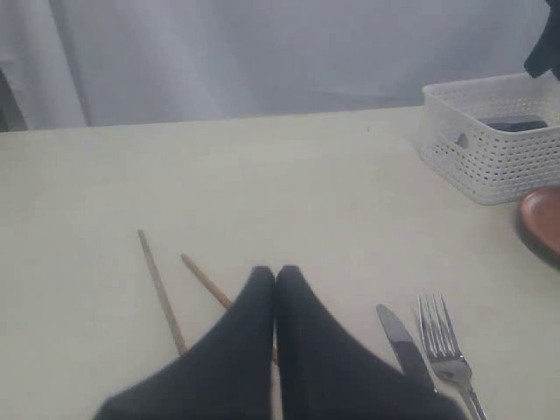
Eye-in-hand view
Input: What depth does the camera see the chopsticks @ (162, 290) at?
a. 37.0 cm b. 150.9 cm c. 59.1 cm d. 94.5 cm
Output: a
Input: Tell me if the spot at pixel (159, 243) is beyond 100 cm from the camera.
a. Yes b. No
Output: b
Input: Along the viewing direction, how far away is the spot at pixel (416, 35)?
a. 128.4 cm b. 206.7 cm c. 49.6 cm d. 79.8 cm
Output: d
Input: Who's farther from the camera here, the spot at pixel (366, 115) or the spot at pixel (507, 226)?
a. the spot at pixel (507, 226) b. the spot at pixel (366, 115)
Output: b
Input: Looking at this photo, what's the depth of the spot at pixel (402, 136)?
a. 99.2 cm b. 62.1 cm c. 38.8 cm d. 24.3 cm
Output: b
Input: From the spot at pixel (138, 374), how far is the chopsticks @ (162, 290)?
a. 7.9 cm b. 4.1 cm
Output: a
